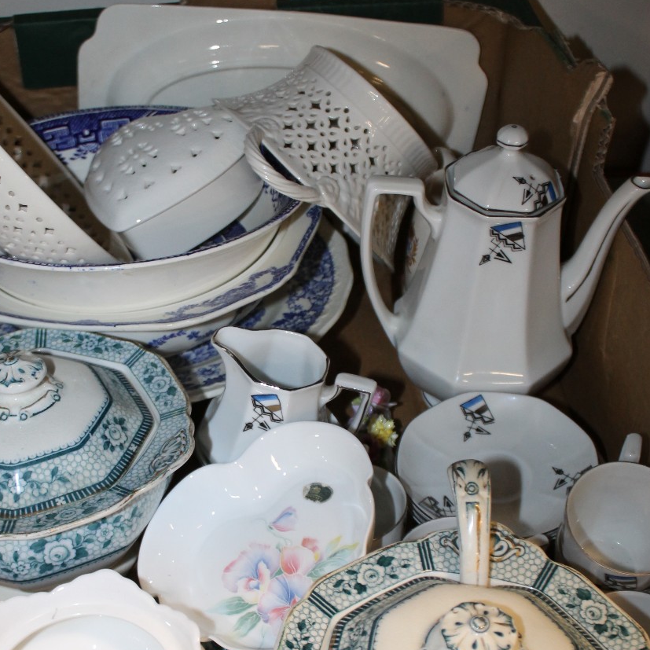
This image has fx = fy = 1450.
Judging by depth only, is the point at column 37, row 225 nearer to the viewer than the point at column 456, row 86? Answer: yes
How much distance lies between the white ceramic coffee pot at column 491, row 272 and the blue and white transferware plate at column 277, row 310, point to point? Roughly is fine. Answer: 0.16 meters
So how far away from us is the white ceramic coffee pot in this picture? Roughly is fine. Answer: 0.83 meters
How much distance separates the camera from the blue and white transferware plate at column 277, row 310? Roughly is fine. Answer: 0.93 meters
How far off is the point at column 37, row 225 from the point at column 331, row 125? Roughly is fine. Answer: 0.19 meters
